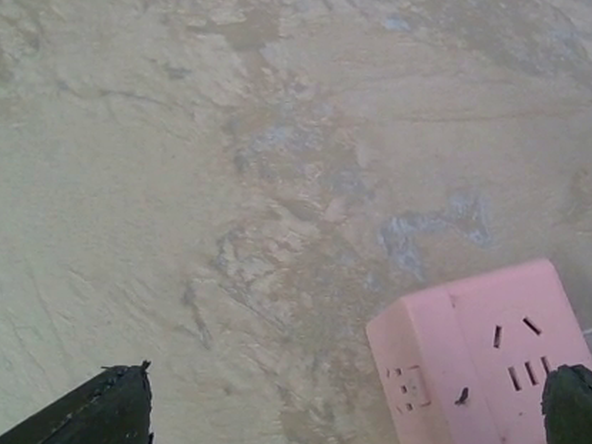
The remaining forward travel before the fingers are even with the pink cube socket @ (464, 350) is 7.2 cm.
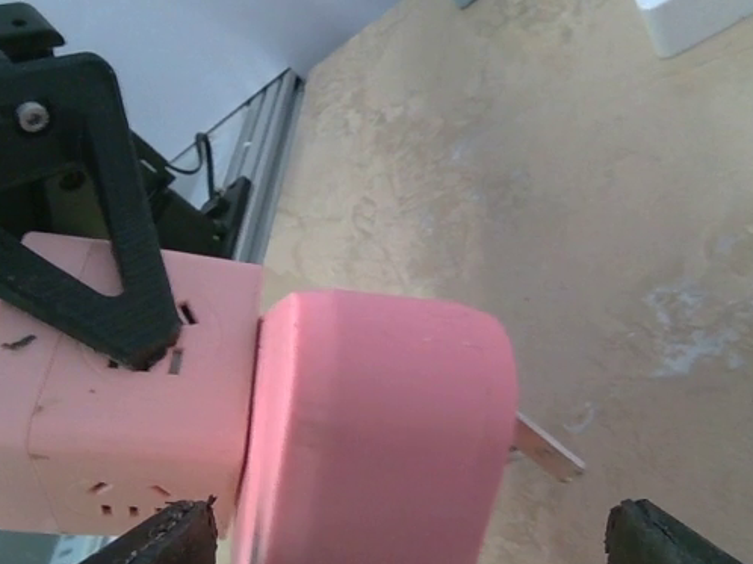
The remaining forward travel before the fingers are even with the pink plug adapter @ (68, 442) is 2.5 cm.
